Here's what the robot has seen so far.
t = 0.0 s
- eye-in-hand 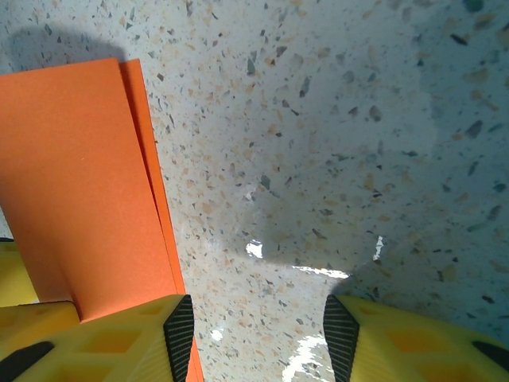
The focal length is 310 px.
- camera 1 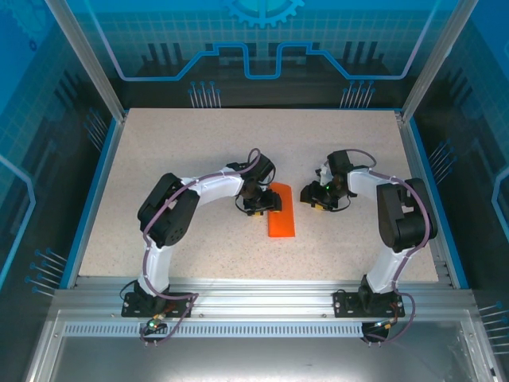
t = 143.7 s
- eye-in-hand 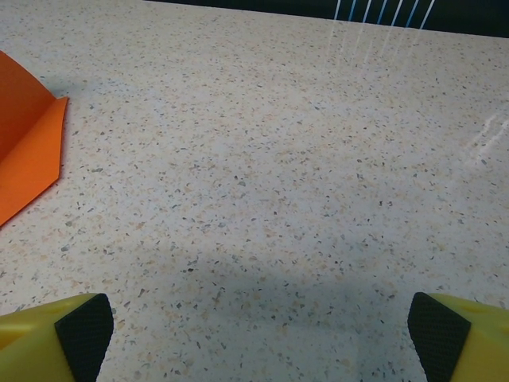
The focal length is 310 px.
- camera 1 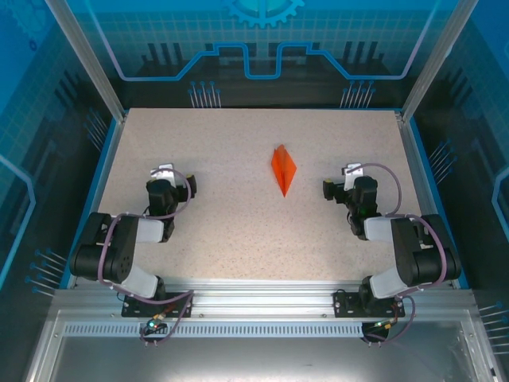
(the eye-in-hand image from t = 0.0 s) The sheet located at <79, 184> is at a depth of 126 millimeters.
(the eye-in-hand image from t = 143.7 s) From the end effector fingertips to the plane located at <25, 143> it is 228 millimeters.
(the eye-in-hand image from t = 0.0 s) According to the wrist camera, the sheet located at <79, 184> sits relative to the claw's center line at 20 millimeters up.
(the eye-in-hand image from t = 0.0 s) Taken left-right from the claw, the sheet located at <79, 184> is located 73 millimeters left.
